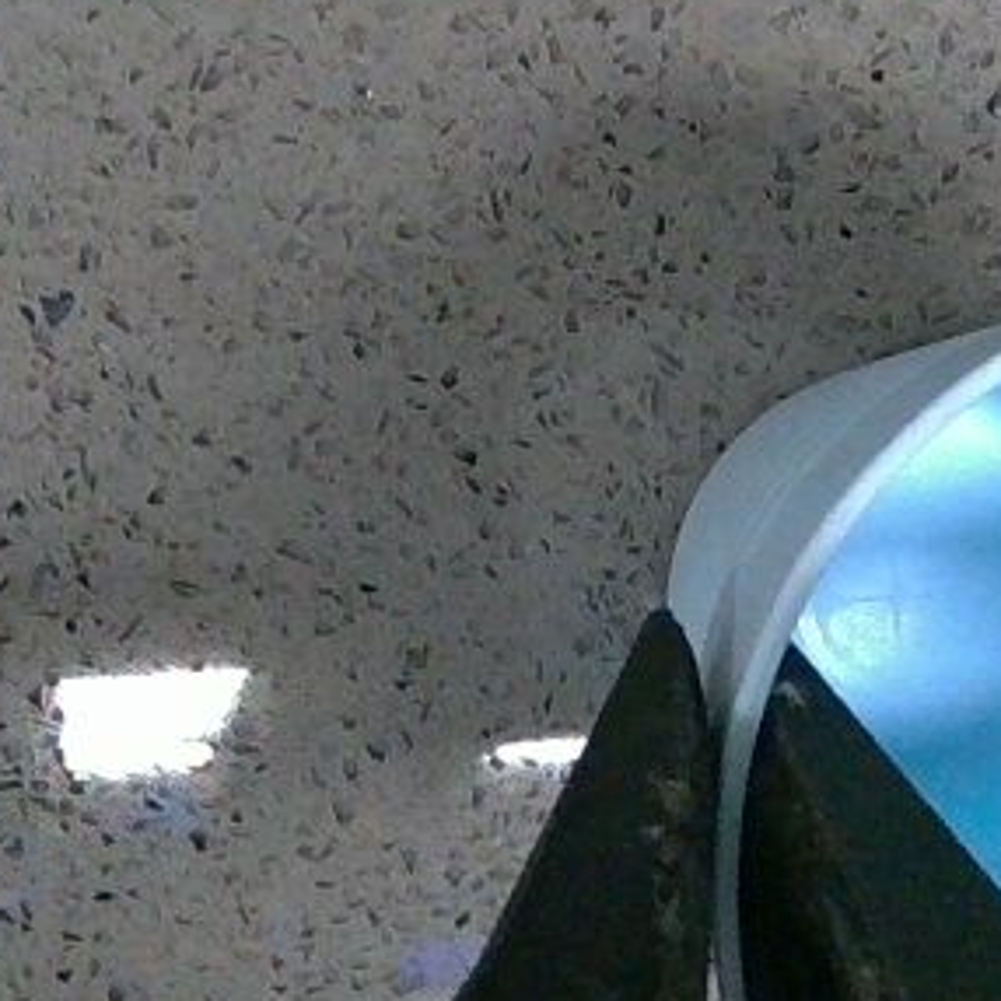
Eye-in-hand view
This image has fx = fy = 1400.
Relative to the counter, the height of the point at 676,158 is 0cm.
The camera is 17cm above the counter.
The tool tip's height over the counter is 7cm.
